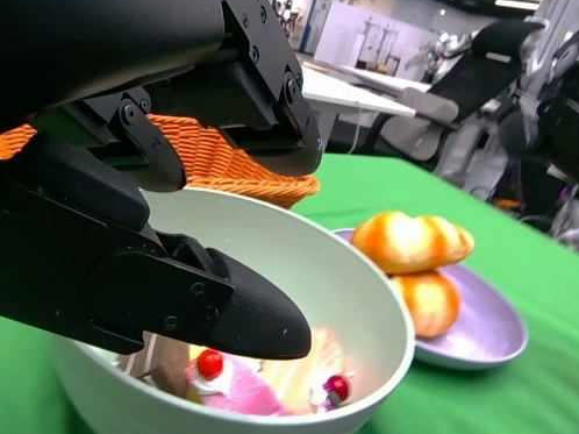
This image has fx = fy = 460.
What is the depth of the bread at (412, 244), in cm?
40.0
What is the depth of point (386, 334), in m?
0.262
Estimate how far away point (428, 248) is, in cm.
38.3
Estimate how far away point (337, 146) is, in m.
1.570
